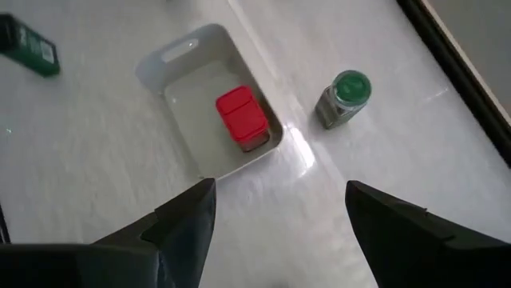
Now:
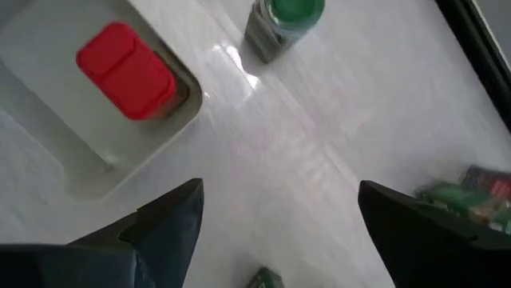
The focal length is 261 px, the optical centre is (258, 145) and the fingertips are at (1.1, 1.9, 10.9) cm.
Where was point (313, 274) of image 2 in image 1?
out of view
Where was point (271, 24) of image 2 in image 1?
[335, 101]
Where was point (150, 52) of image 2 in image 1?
[257, 105]
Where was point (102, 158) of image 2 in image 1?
[200, 170]
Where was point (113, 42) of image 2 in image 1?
[239, 95]
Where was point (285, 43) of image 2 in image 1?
[342, 115]
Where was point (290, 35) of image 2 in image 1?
[347, 109]
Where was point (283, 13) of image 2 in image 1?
[344, 95]
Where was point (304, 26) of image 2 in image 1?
[356, 105]
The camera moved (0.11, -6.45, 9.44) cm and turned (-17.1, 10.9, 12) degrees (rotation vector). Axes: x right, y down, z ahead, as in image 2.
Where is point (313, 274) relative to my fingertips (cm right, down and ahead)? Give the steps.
Same point in image 1: out of view, so can't triangulate
Depth by eye: about 32.6 cm
Right of the camera = (x - centre x) * depth / focal length = (313 - 258) * 32.6 / 261 = 6.9 cm
Down from the camera = (y - centre y) * depth / focal length = (274 - 145) * 32.6 / 261 = 16.1 cm
Offset = (right, down, depth) - fingertips = (6.9, 16.1, 32.6) - (1.1, 1.9, 10.9) = (5.8, 14.2, 21.7) cm
Between the fingers? no
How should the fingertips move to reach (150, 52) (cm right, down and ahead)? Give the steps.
Same point in image 1: (257, 105)
Lens distortion: small
Corrected for the turn = (257, 105) rotated by (17.1, -10.9, -12) degrees = (186, 24)
Parallax in x = 186 - 150 = 36 px
Pixels from centre = 186 - 258 = -72 px
Depth = (focal length * move right - pixels from centre * move ahead) / parallax = (261 * 0.11 - (-72) * 9.44) / 36 = (28.71 - (-679.68)) / 36 = 708.39 / 36 = 19.7 cm
Right of the camera: about -8.3 cm
Down from the camera: about -7.1 cm
Offset = (right, down, depth) - fingertips = (-8.3, -7.1, 19.7) - (1.1, 1.9, 10.9) = (-9.4, -9.0, 8.8) cm
Between the fingers? no
